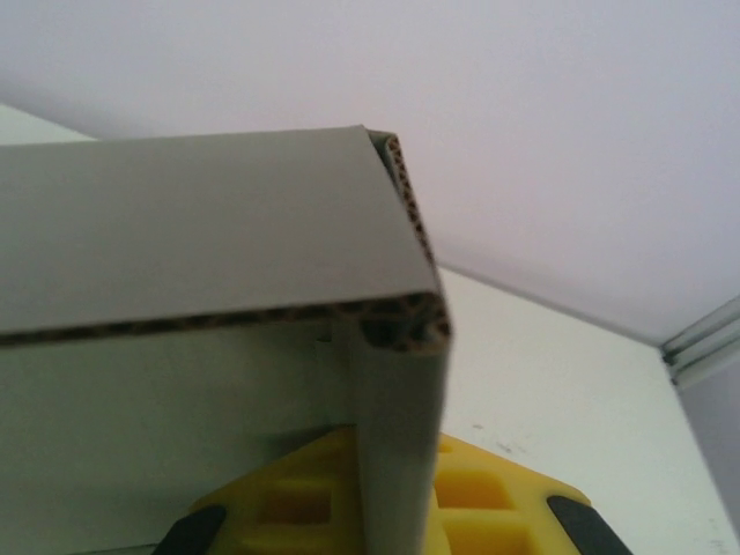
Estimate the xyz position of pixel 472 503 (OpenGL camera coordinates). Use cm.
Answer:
(1.6, -3.6, -7.2)

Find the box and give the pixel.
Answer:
(174,220)

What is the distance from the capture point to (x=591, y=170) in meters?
0.372

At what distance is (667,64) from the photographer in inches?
12.02

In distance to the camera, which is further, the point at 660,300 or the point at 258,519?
the point at 660,300

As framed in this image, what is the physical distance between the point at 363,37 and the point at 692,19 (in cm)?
21.1

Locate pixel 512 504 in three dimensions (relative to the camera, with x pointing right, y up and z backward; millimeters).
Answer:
(19, -32, -62)

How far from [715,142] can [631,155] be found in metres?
0.058

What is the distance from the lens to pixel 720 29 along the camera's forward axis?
0.287 metres

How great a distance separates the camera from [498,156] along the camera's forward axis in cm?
37.1

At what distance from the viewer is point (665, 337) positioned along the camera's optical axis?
1.754ft

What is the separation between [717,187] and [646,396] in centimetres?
21.0

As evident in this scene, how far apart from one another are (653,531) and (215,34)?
0.498 meters

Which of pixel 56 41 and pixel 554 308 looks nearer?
pixel 56 41

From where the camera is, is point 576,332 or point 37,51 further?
point 576,332

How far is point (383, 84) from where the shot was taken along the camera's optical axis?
33.5 cm

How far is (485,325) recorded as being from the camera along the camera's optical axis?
1.371 ft

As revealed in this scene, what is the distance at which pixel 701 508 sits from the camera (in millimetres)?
384
